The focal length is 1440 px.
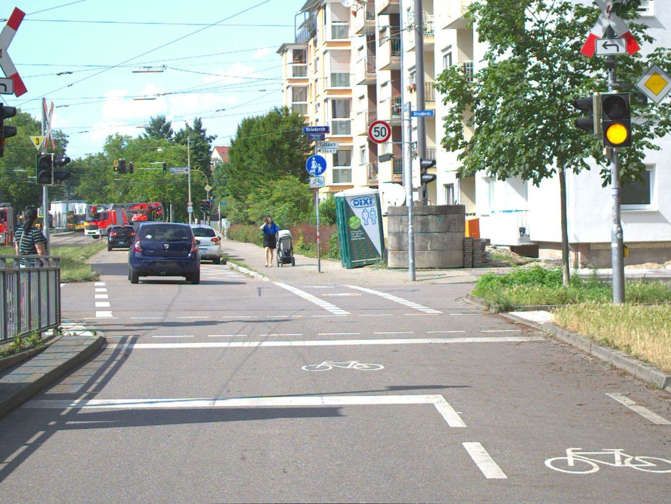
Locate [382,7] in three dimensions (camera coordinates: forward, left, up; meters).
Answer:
(78.98, -2.59, 13.33)

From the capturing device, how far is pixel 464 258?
130ft

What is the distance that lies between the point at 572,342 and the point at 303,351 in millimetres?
3132

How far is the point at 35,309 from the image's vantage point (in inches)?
598

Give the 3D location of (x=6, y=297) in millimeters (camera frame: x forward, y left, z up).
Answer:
(13652, 3138, -430)

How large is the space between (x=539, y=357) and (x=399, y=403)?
3.83m

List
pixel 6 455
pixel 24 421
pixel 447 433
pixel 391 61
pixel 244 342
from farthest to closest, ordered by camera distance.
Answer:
pixel 391 61 → pixel 244 342 → pixel 24 421 → pixel 447 433 → pixel 6 455

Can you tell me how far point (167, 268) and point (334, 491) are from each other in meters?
26.6

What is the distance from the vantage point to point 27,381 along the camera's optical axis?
12365mm

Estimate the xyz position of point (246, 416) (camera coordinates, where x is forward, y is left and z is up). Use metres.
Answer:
(10.88, 0.67, -1.23)

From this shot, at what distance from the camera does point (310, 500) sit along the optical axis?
768 cm

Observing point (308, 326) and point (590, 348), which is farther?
point (308, 326)

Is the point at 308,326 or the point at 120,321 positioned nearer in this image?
the point at 308,326

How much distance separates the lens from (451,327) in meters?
18.9

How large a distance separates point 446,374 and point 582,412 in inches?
106

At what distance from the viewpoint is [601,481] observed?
8.25 m

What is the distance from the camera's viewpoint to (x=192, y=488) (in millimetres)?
8122

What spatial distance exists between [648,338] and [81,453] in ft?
23.6

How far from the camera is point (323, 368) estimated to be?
14.3 metres

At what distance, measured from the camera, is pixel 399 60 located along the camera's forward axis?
69172 mm

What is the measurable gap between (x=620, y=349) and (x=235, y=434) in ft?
19.8

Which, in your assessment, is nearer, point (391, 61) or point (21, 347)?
point (21, 347)

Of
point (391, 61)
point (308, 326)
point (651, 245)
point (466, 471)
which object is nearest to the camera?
point (466, 471)
